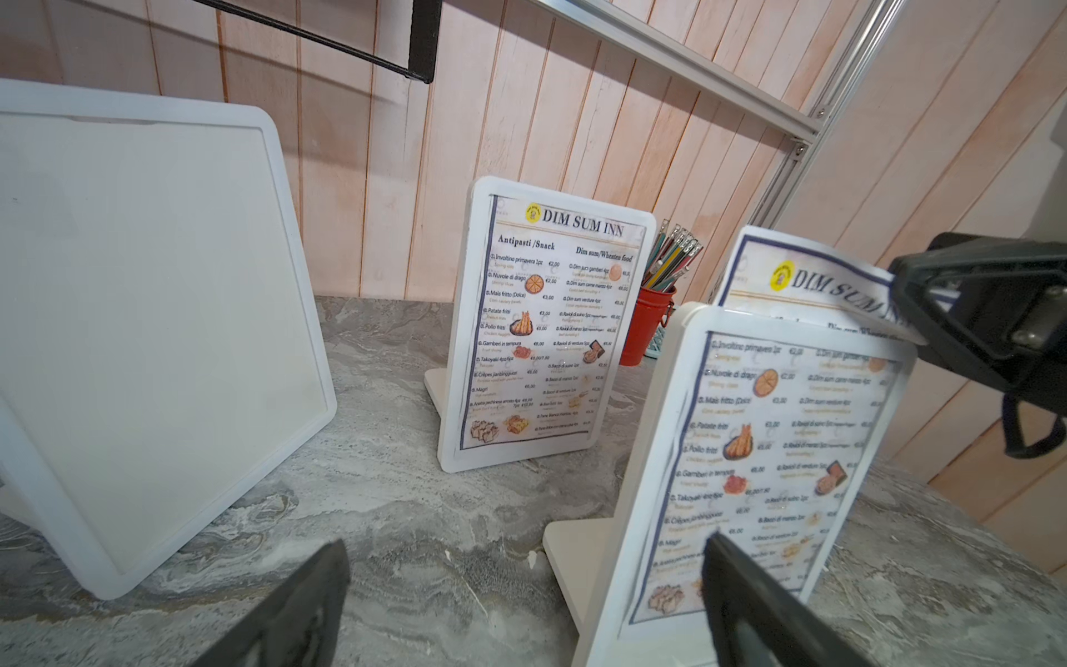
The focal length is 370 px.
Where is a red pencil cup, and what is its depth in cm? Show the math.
Position in the image: (653, 309)
Endpoints: (638, 364), (658, 292)
Span in pixels = √((658 − 638)² + (364 − 292)²) = 75 px
True span ≈ 10.7 cm
Depth = focal length × true span ÷ span in pixels = 370 × 10.7 ÷ 75 = 52.8 cm
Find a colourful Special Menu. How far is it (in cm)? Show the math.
Position in the image: (561, 258)
Endpoints: (538, 439), (568, 210)
Span in pixels = √((568 − 538)² + (439 − 210)²) = 231 px
True span ≈ 18.5 cm
Depth = focal length × true span ÷ span in pixels = 370 × 18.5 ÷ 231 = 29.6 cm
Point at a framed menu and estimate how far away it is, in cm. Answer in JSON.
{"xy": [772, 401], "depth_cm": 18.1}
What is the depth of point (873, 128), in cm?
64.3
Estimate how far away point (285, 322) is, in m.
0.265
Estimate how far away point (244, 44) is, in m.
0.361
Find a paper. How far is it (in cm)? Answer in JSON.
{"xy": [787, 279], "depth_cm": 16.8}
